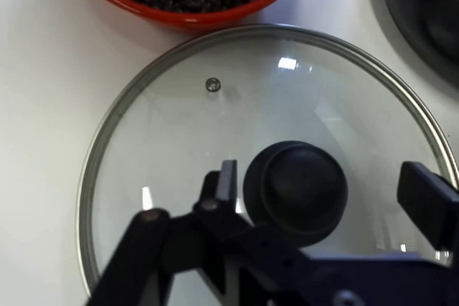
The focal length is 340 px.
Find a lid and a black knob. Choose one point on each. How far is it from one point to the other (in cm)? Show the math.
Lid: at (262, 85), depth ≈ 24.9 cm
Black knob: at (296, 183), depth ≈ 17.7 cm
Difference in the image plane ≈ 6.3 cm
Depth difference = 24.9 − 17.7 = 7.2 cm
Total distance = √(difference in the image plane² + depth difference²) = √(6.3² + 7.2²) = 9.6 cm
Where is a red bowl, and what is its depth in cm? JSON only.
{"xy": [210, 19], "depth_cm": 18.6}
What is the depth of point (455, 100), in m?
0.27
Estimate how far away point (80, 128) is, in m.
0.23
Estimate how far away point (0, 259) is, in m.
0.20
